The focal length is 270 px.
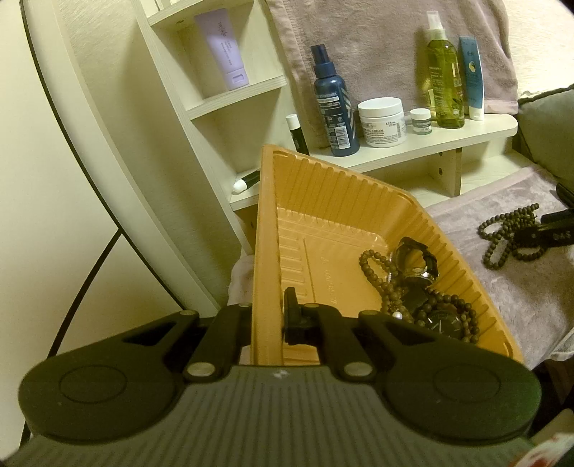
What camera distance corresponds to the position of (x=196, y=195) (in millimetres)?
443

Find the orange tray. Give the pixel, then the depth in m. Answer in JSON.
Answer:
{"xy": [266, 223], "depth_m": 0.163}

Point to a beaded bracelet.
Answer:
(376, 273)

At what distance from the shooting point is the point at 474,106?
1.003ft

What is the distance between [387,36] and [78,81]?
1.477ft

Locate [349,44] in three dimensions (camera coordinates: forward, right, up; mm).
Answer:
(287, 93, 246)

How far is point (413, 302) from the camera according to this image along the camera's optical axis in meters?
0.208

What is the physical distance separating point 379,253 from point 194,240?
0.348 meters

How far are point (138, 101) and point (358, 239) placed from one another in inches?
14.76

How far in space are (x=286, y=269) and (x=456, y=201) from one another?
0.947 ft

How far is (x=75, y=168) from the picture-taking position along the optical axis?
12.36 inches

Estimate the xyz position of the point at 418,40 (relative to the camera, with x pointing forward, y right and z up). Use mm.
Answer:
(276, 200, 272)

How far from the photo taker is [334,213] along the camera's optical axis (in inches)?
12.37

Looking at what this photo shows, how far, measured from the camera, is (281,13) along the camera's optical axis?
0.263 m

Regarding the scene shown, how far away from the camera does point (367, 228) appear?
329 millimetres

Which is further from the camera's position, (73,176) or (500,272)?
(73,176)

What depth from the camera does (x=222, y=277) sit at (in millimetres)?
556

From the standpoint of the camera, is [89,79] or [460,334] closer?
[460,334]

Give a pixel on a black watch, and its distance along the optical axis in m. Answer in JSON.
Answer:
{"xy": [418, 257], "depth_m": 0.264}

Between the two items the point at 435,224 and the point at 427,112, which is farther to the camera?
the point at 427,112
